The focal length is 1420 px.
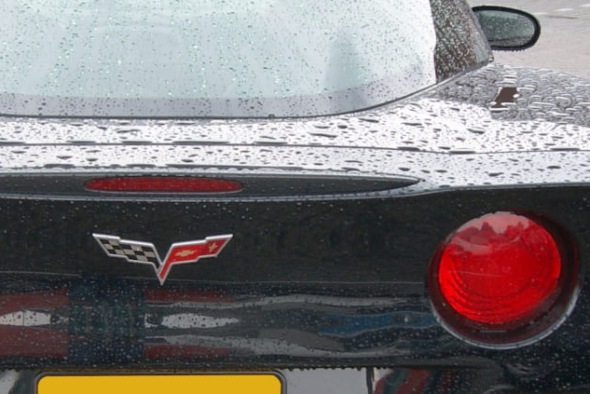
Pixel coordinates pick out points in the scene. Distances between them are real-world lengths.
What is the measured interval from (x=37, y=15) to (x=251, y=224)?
0.92 metres

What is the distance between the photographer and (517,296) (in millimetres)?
2136

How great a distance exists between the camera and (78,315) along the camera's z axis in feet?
6.53

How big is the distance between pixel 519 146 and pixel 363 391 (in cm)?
48

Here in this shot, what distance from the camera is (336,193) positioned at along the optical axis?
2.03 meters

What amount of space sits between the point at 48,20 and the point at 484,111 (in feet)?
2.74

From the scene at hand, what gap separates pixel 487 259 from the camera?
83.0 inches

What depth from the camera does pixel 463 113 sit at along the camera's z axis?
2.51 metres

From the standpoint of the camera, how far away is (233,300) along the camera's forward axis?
2021 millimetres

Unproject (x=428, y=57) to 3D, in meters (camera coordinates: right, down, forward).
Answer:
(0.26, -0.28, 2.87)

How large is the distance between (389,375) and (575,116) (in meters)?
0.70

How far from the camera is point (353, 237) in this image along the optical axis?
2042 millimetres

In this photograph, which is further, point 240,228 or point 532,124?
point 532,124

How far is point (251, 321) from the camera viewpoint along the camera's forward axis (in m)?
2.02

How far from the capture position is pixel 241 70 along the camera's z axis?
2608 mm

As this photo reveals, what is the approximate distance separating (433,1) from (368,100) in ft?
1.99

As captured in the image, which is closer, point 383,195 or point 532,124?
point 383,195

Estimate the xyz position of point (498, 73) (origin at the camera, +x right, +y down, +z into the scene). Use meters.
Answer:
(0.42, -0.25, 3.00)

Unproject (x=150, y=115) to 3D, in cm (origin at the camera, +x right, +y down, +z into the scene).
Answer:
(-25, -14, 242)

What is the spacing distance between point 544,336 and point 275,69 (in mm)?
775
